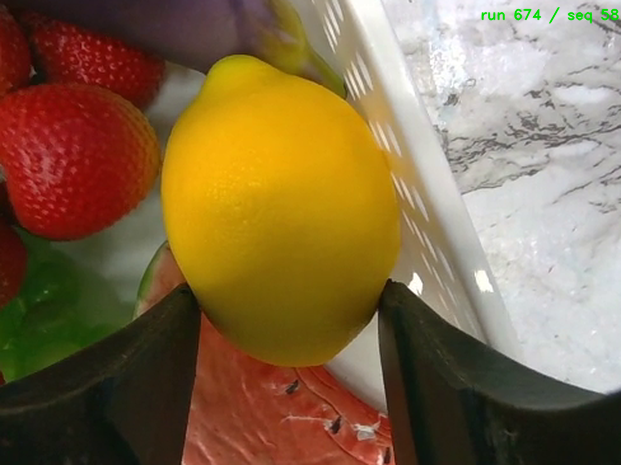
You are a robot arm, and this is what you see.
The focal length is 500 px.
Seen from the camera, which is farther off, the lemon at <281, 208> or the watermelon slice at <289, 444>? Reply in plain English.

The watermelon slice is the farther one.

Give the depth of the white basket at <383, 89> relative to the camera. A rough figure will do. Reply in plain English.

Estimated at 9 centimetres.

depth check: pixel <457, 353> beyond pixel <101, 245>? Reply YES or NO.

NO

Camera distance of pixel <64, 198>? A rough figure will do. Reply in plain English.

Estimated at 12 centimetres.

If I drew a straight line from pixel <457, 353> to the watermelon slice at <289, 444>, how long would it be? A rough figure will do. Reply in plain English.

roughly 10 centimetres

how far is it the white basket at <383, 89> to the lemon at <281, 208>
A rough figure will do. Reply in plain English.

That's roughly 4 centimetres.

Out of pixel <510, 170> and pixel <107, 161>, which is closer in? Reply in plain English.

The closer one is pixel <107, 161>.

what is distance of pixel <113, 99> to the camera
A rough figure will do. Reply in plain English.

13 centimetres or so.

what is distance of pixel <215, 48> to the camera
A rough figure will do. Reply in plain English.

13 centimetres.

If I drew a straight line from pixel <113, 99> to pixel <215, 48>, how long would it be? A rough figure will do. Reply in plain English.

My estimate is 3 centimetres.

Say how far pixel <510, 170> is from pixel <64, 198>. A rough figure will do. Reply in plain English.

Best guess: 14 centimetres.

